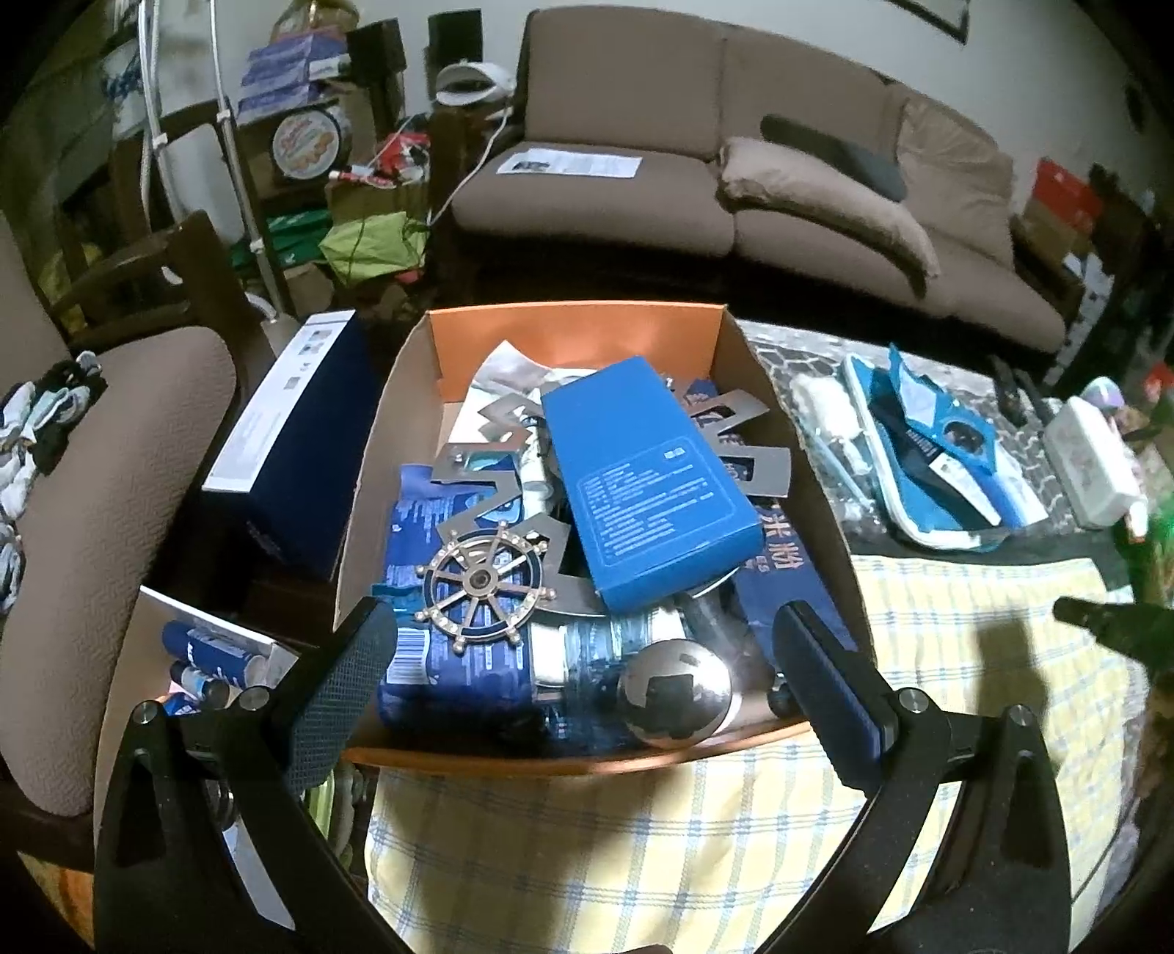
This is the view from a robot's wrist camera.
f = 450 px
Q1. Any idea how wide the blue carton at column 662, row 518 is? Measure in centimetres. Leave out the unit.
A1. 7.4

Q2. How far off is the blue carton at column 662, row 518 from whoever took this picture? Measure in centimetres. Leave out the unit.
A2. 19.8

Q3. Kindly provide the distance between the blue carton at column 662, row 518 and the yellow checked cloth at column 698, row 856. Measure in centimetres. Leave out the unit.
A3. 19.4

